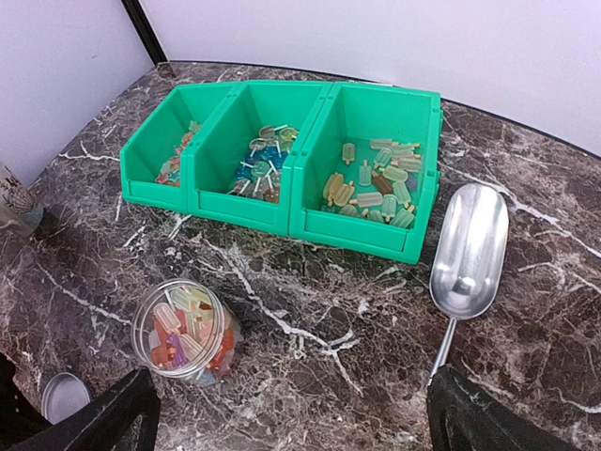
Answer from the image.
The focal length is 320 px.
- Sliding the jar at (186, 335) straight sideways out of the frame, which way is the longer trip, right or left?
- Right
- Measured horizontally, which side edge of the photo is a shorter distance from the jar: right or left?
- Left
